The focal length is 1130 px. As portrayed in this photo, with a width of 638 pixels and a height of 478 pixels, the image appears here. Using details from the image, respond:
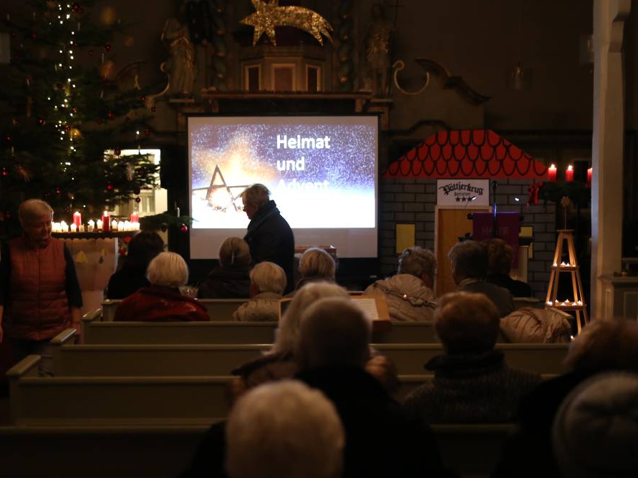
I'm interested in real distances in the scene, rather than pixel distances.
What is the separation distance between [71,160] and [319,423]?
10.4 meters

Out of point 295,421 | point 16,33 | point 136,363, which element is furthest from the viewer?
point 16,33

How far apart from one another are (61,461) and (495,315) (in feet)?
4.87

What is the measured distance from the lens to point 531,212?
13.2m

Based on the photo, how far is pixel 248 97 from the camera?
14047 millimetres

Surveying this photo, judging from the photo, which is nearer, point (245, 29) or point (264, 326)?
point (264, 326)

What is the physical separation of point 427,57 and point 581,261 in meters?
3.96

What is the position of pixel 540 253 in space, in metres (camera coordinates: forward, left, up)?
(13.26, -2.58, -0.17)

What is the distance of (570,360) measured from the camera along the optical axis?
9.35 feet

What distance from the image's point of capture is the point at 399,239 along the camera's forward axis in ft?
46.0

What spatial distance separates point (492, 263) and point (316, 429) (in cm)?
470

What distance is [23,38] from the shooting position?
12391mm

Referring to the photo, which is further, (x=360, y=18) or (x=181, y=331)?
(x=360, y=18)

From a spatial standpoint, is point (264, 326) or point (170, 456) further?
point (264, 326)

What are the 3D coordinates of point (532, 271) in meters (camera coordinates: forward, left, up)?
(13.32, -2.50, -0.38)

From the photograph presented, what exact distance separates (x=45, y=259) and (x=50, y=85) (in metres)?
6.05

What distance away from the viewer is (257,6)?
14299 mm

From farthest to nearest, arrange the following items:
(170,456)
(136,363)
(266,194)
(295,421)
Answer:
(266,194)
(136,363)
(170,456)
(295,421)

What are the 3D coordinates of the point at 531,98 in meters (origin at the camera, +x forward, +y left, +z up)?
(14.98, -2.79, 1.84)

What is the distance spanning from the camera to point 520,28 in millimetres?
14995

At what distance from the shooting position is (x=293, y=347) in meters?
3.20

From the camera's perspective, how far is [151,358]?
4974 millimetres

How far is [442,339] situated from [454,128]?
11.7 m
